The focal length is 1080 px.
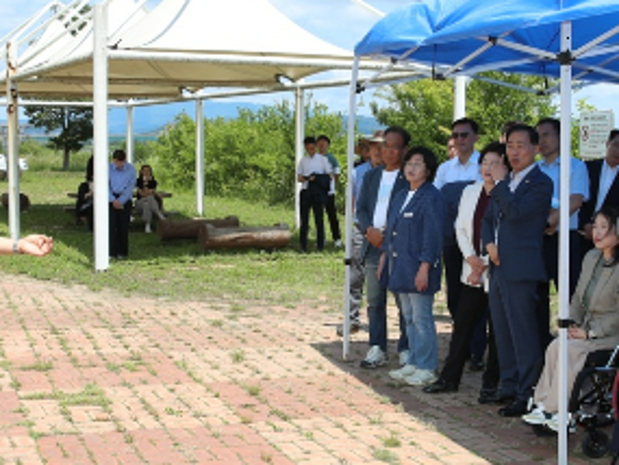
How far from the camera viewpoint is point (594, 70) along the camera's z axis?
30.7 ft

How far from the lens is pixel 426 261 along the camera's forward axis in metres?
7.80

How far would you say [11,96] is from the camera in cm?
1964

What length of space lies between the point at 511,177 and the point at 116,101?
2027cm

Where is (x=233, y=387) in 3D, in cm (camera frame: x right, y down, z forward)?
(-56, 114, 801)

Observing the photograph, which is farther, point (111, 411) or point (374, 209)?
point (374, 209)

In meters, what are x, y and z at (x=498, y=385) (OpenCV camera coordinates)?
(1.33, 1.08, 7.59)

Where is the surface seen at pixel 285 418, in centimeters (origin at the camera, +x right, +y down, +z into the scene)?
(-16, 122, 717)

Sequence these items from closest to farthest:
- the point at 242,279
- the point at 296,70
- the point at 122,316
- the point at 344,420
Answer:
the point at 344,420
the point at 122,316
the point at 242,279
the point at 296,70

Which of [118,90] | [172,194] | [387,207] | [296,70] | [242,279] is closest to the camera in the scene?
[387,207]

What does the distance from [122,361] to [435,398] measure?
107 inches

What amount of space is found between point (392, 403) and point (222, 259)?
28.6 ft

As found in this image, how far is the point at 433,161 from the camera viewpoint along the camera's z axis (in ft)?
26.6

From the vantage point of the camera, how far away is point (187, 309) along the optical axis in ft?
38.3

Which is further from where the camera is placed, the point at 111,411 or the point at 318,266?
the point at 318,266

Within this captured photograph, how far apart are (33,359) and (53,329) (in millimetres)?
1484

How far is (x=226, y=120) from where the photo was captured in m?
32.5

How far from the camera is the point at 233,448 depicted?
21.1 feet

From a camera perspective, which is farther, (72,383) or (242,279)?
(242,279)

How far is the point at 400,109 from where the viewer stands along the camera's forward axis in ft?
79.4

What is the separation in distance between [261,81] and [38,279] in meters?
7.13

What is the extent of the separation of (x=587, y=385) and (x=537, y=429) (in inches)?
18.5

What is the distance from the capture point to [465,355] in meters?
7.93
